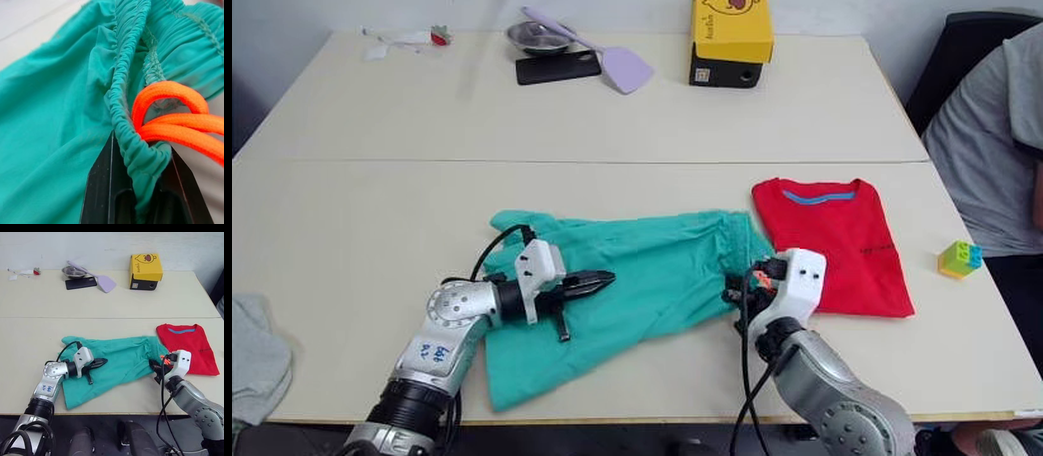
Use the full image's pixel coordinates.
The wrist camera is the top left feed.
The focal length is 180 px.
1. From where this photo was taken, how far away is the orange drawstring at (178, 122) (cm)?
6.0
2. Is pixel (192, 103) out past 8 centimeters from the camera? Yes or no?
No
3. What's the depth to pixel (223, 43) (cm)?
6.4
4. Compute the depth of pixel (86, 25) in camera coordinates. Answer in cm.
13.9
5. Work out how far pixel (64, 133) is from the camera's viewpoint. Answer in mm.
120
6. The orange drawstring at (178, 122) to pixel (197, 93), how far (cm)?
1.2
